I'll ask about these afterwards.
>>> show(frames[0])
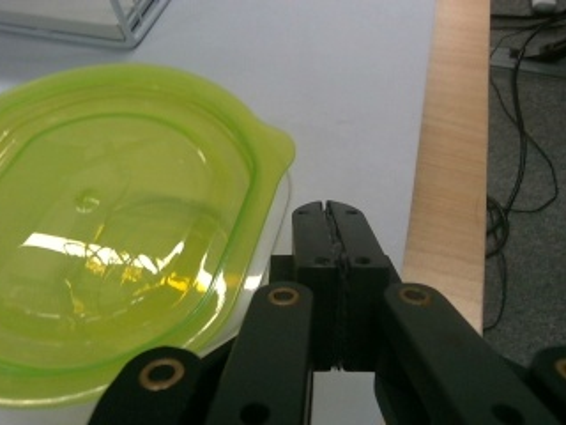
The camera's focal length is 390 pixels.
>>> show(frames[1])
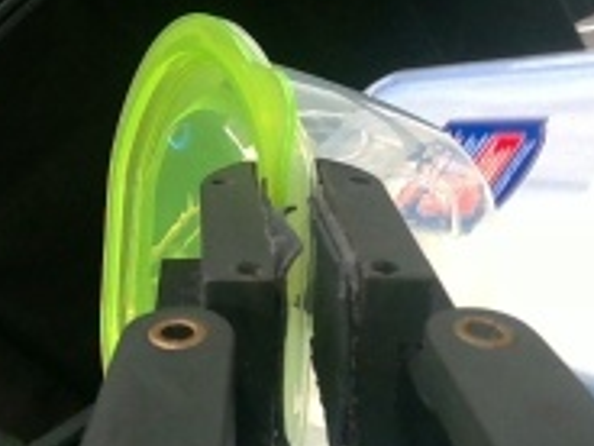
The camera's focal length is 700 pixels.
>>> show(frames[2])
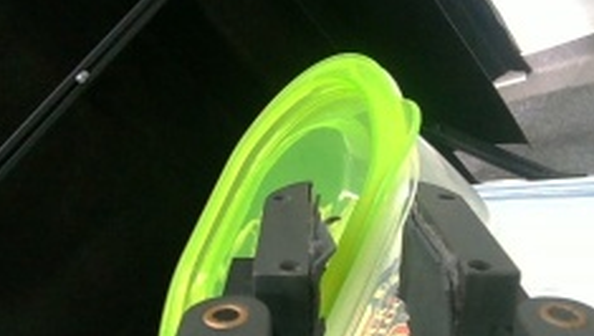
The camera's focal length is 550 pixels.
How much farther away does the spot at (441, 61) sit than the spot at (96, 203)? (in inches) It's 9.3 in farther away.
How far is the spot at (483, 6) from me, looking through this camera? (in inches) 65.3 in.
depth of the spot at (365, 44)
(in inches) About 58.3 in.
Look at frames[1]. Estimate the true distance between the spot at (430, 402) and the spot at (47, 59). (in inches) Just about 49.3 in.
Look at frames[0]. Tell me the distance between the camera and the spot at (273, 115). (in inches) I'd say 8.0 in.
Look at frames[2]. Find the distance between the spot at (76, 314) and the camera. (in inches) The camera is 45.3 in from the spot at (76, 314).
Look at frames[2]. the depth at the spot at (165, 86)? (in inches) Close to 51.2 in.
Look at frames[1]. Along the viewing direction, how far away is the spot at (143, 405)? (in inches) Looks like 2.4 in.
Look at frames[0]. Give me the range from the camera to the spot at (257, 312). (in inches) 2.7 in or so.
